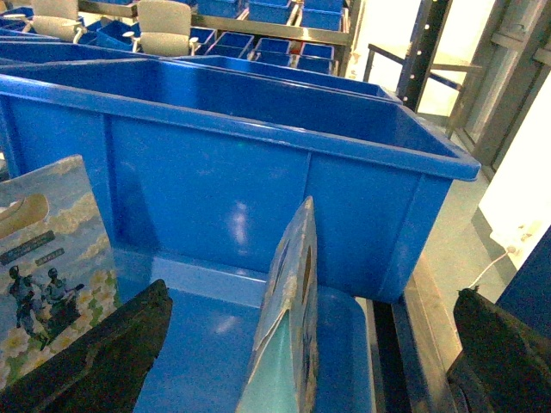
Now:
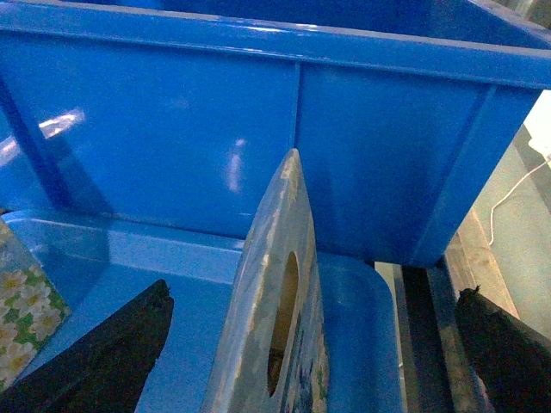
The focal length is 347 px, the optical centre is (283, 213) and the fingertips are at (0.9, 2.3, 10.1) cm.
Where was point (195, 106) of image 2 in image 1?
[229, 172]
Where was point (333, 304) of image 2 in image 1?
[323, 323]
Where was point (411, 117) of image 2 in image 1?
[378, 190]
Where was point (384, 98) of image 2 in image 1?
[362, 175]
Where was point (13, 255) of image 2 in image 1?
[105, 259]
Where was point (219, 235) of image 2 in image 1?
[228, 265]
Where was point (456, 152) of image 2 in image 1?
[405, 214]
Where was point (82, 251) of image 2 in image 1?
[132, 272]
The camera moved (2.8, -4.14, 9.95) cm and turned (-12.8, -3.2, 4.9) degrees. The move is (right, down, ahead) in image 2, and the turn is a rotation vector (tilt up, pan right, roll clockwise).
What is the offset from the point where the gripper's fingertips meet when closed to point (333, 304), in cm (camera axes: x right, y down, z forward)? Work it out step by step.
In image 1: (323, 323)
Lens distortion: small
With the camera's turn undone = (323, 323) rotated by (12.8, 3.2, -4.9) degrees = (346, 238)
Disparity in y = 238 - 304 = -66 px
Pixels from centre = 238 - 213 = 25 px
Depth = (focal length * move down - pixels from centre * move ahead) / disparity = (347 * (-4.14) - 25 * 9.95) / (-66) = (-1436.58 - 248.75) / (-66) = -1685.33 / (-66) = 25.5 cm
Right of the camera = (x - centre x) * depth / focal length = (333 - 283) * 25.5 / 347 = 3.7 cm
Down from the camera = (y - centre y) * depth / focal length = (304 - 213) * 25.5 / 347 = 6.7 cm
From the fingertips = (right, down, depth) - fingertips = (3.7, 6.7, 25.5) - (0.9, 2.3, 10.1) = (2.8, 4.4, 15.4) cm
If I closed now, would that point be between the fingertips? no
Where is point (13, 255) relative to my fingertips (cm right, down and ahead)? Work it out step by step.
In image 1: (105, 259)
Lens distortion: small
With the camera's turn undone = (105, 259) rotated by (12.8, 3.2, -4.9) degrees = (131, 195)
Disparity in x = 131 - 13 = 118 px
Pixels from centre = 131 - 283 = -152 px
Depth = (focal length * move right - pixels from centre * move ahead) / disparity = (347 * 2.8 - (-152) * 9.95) / 118 = (971.6 - (-1512.4)) / 118 = 2484 / 118 = 21.1 cm
Right of the camera ≈ -16.6 cm
Down from the camera ≈ 2.6 cm
From the fingertips = (right, down, depth) - fingertips = (-16.6, 2.6, 21.1) - (0.9, 2.3, 10.1) = (-17.5, 0.3, 11.0) cm
If I closed now, would that point be between the fingertips? no
